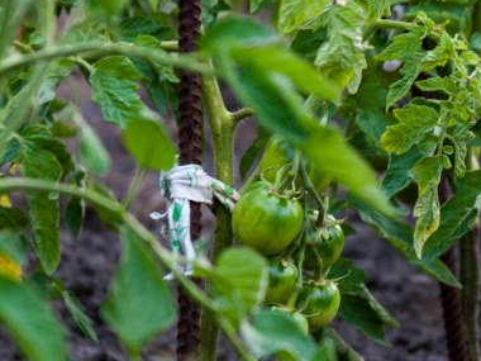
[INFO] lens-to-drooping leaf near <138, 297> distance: 1.17 m
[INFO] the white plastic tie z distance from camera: 1.52 m
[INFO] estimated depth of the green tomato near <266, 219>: 1.46 m
